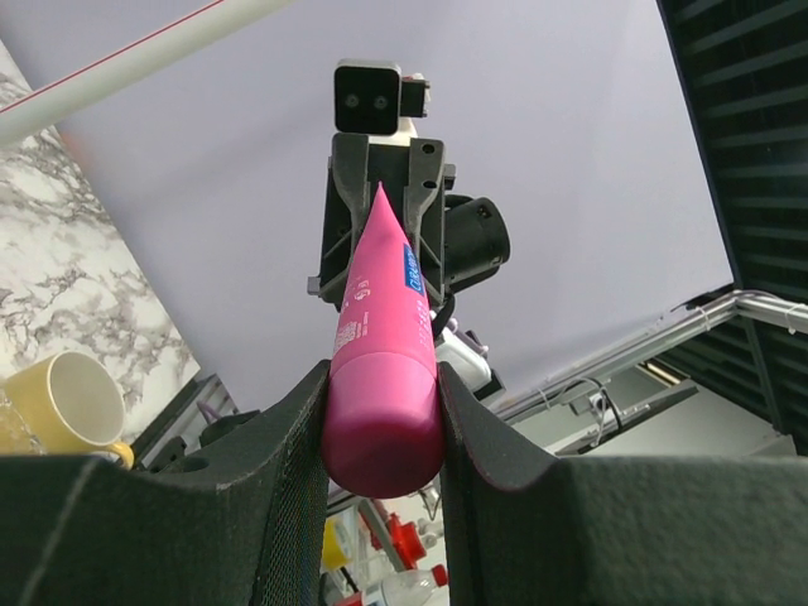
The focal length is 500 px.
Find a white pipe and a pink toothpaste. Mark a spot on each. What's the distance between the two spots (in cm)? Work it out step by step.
White pipe: pixel (73, 94), depth ≈ 38.5 cm
Pink toothpaste: pixel (383, 432), depth ≈ 10.5 cm
Offset in the image plane ≈ 32.4 cm
Depth offset = 38.5 − 10.5 = 28.0 cm
Straight-line distance = √(offset in the image plane² + depth offset²) = √(32.4² + 28.0²) = 42.8 cm
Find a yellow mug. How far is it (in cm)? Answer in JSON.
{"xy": [68, 400], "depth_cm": 39.9}
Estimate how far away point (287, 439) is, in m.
0.088
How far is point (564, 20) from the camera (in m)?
0.805
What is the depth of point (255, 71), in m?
0.782
